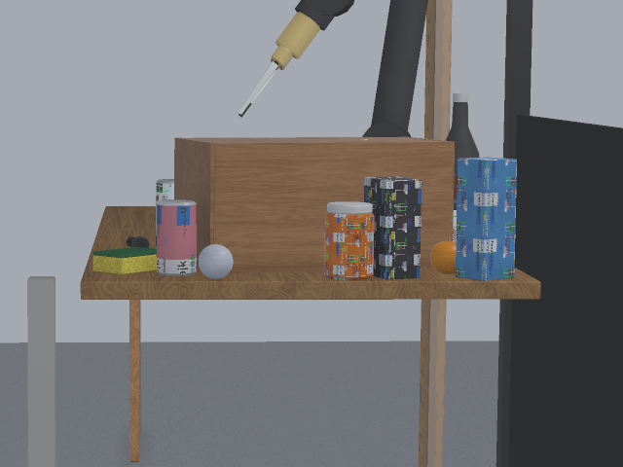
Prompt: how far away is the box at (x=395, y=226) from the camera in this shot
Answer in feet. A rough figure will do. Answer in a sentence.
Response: The box at (x=395, y=226) has a depth from the camera of 9 ft.

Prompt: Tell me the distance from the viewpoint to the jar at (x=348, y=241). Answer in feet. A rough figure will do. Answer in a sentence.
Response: The z-distance from the camera to the jar at (x=348, y=241) is 9 ft.

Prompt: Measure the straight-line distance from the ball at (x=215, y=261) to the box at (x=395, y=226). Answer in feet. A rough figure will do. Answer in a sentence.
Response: Between the ball at (x=215, y=261) and the box at (x=395, y=226), the distance is 1 ft.

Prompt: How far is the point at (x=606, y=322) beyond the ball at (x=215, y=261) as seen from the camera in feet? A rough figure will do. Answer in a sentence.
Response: Behind the ball at (x=215, y=261), at a greater camera distance, sits the point at (x=606, y=322), by 2 ft.

